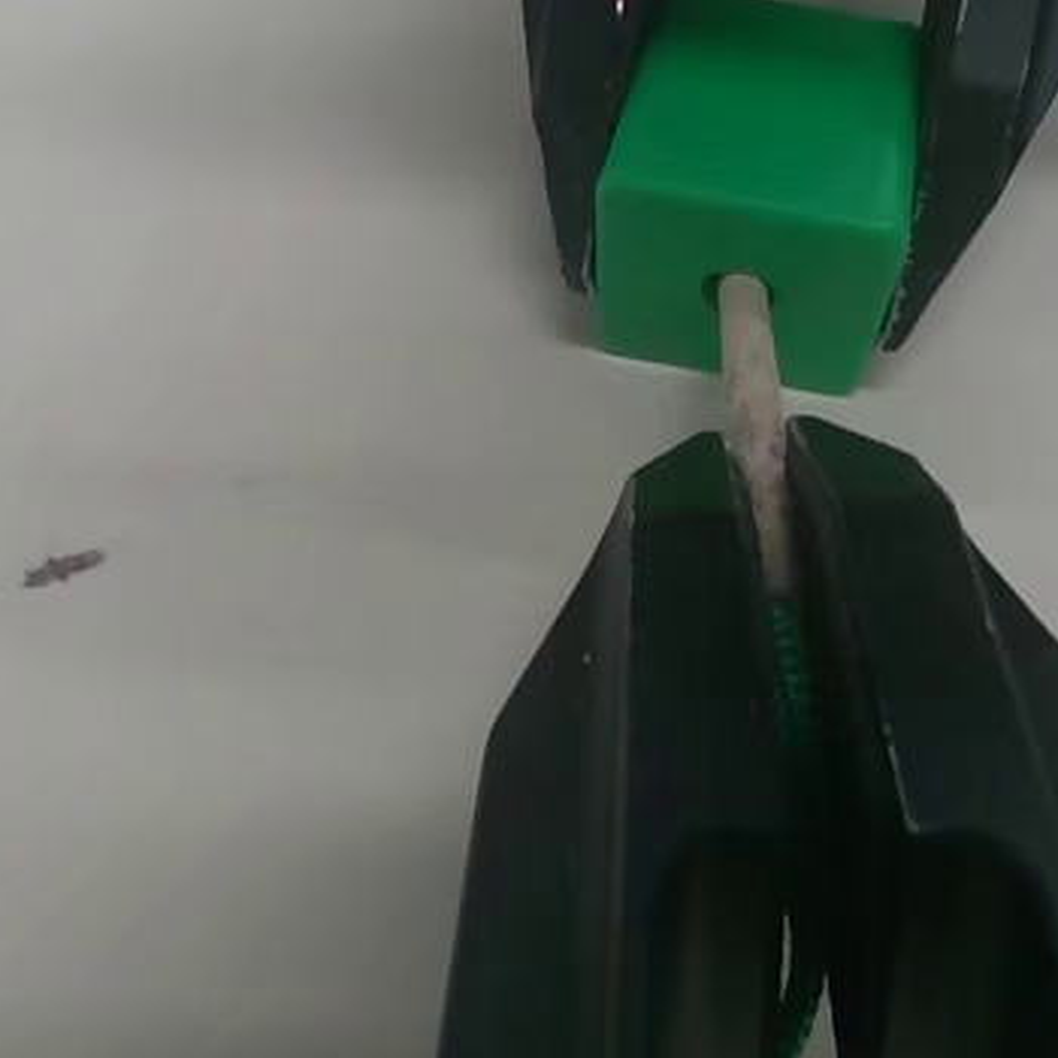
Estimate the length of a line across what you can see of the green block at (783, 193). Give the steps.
Physical span ≈ 2.7 cm
Edges: (608, 163), (909, 216)
Span in pixels = √((909 − 608)² + (216 − 163)²) = 306 px
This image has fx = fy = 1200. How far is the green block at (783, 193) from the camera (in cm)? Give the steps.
Distance from the camera = focal length × physical span / span in pixels = 1200 × 2.7 / 306 = 10.6 cm
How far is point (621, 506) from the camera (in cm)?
8.2
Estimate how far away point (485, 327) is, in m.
0.130
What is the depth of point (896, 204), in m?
0.107
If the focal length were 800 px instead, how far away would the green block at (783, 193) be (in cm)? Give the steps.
Distance from the camera = focal length × physical span / span in pixels = 800 × 2.7 / 306 = 7.1 cm
